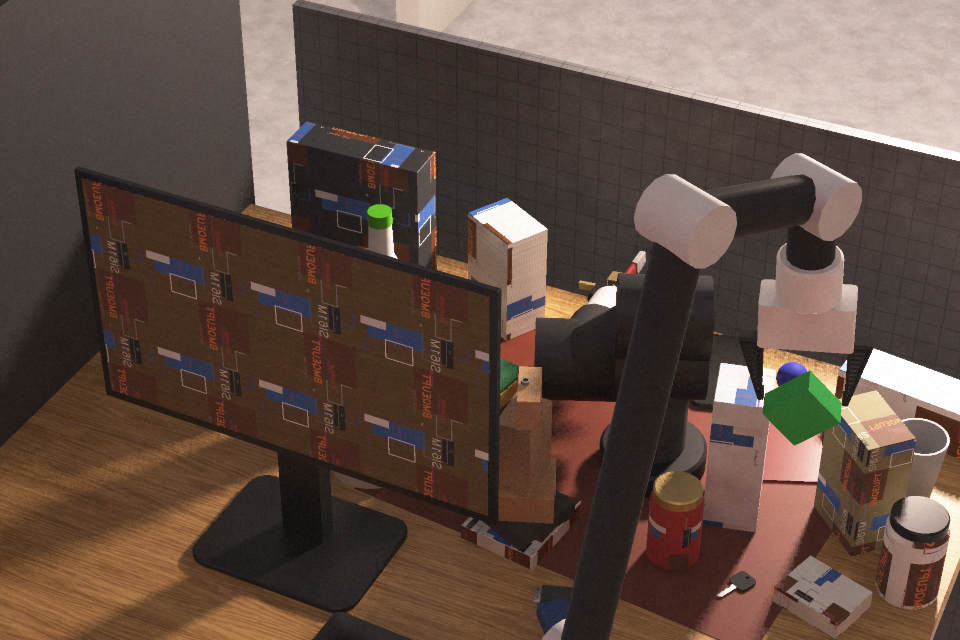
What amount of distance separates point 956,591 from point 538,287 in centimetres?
87.6

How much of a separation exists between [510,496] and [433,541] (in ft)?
0.408

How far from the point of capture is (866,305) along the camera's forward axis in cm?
274.9

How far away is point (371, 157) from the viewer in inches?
97.99

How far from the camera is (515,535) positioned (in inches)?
89.18

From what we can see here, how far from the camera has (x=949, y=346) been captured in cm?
272.6

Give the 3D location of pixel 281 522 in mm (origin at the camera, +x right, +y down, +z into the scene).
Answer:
(-240, 245, 2330)

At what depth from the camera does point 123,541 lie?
2.316m

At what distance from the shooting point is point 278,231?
2.035 m

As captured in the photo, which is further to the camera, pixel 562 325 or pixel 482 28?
pixel 482 28

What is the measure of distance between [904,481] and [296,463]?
710 mm

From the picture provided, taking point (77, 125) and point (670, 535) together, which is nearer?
point (670, 535)

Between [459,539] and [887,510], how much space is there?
509 millimetres

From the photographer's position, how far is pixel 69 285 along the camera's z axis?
8.210 feet

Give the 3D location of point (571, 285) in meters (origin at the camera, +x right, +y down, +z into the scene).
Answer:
(0.141, -0.053, 2.967)

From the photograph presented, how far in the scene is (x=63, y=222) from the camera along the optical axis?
2451 millimetres

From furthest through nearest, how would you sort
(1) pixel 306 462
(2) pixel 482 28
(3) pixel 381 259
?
(2) pixel 482 28
(1) pixel 306 462
(3) pixel 381 259

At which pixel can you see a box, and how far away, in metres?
(523, 450), 2.217 metres
